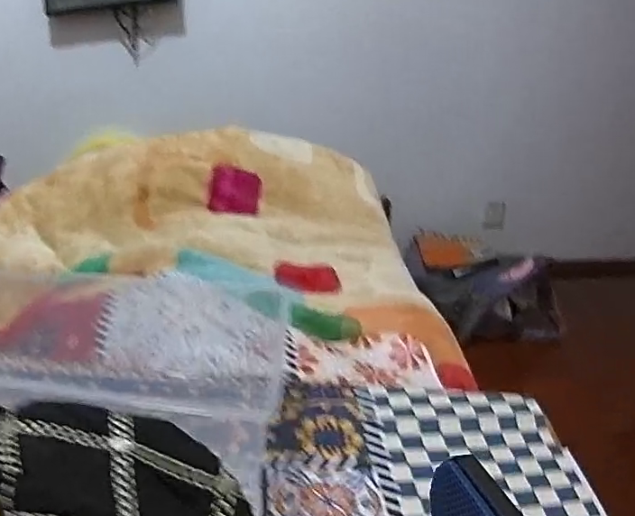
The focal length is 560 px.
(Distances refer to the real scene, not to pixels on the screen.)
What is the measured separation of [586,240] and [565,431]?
3.330 ft

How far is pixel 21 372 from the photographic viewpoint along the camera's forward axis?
0.366 m

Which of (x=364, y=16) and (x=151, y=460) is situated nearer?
(x=151, y=460)

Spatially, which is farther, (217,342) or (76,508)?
(217,342)

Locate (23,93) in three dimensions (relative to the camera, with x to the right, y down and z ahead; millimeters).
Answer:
(-884, -536, 1508)

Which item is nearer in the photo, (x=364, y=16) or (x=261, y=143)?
(x=261, y=143)

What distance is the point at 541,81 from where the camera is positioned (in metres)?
1.748

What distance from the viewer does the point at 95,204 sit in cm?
84.5

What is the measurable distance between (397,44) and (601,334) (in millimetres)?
1111

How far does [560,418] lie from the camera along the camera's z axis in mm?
1265

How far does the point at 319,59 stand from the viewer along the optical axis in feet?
5.343

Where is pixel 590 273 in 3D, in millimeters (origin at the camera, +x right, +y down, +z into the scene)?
(1103, 39, 2047)

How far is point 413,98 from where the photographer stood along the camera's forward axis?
5.624ft

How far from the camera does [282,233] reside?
83.6 cm

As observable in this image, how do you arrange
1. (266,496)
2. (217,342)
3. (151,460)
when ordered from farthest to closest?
(217,342)
(266,496)
(151,460)

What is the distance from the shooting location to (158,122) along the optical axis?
1.622 m

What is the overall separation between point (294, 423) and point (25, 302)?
0.734 feet

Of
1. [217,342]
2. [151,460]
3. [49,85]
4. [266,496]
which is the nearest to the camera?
[151,460]

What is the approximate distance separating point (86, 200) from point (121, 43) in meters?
0.886

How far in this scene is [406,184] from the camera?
181.8cm

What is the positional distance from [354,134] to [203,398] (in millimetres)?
1464

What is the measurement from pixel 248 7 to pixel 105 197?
0.956 metres

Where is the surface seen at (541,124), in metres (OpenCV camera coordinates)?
(0.797, -0.466, 1.807)
